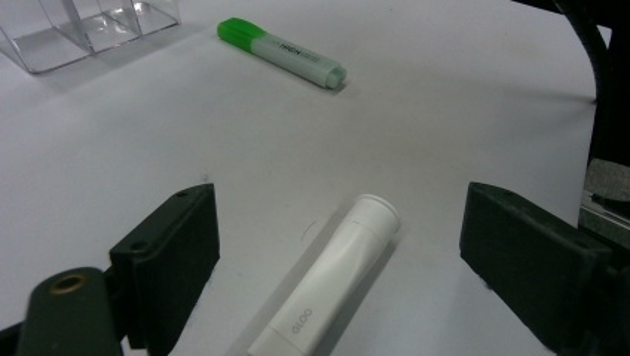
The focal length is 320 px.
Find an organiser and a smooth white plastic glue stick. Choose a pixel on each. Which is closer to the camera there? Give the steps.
Organiser: pixel (55, 31), depth ≈ 21.9 cm
Smooth white plastic glue stick: pixel (290, 337), depth ≈ 11.9 cm
Comparison: 11.9 < 21.9
Closer: smooth white plastic glue stick
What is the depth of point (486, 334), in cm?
14.7
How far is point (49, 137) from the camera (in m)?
0.19
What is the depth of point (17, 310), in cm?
12.0
